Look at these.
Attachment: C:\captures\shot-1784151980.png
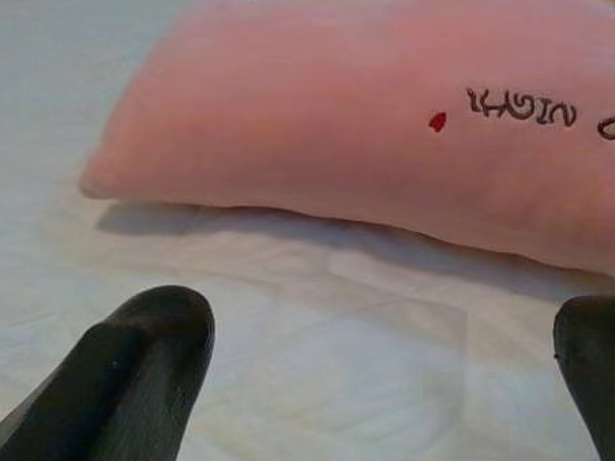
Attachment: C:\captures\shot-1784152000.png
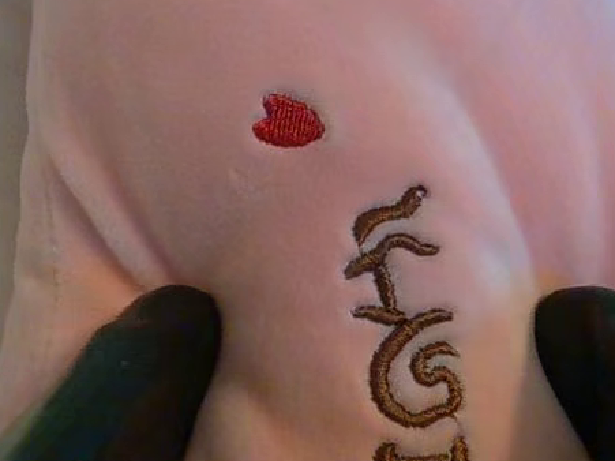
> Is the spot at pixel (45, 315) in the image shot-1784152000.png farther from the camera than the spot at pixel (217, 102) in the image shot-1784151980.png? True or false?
false
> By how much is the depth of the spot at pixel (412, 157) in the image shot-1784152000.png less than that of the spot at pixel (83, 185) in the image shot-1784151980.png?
11.1 in
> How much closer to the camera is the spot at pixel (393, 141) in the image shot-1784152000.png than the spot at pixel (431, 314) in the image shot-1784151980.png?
8.9 in
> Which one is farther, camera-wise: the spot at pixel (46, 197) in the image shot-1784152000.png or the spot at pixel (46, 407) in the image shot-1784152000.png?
the spot at pixel (46, 197) in the image shot-1784152000.png
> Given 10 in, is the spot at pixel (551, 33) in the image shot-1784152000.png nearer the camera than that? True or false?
true
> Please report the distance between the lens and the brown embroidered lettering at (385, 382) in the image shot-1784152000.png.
3.1 in
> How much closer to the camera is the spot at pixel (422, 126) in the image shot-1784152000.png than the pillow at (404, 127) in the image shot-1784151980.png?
8.0 in
